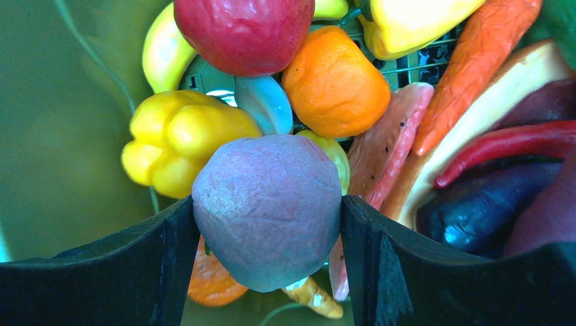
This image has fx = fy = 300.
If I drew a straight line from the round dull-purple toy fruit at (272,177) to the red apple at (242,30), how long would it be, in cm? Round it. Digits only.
7
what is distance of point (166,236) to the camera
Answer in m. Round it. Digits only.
0.10
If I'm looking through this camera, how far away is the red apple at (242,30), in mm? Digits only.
137
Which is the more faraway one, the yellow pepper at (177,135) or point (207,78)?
point (207,78)
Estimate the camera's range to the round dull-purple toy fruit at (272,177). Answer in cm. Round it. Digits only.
12
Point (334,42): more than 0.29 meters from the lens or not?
no
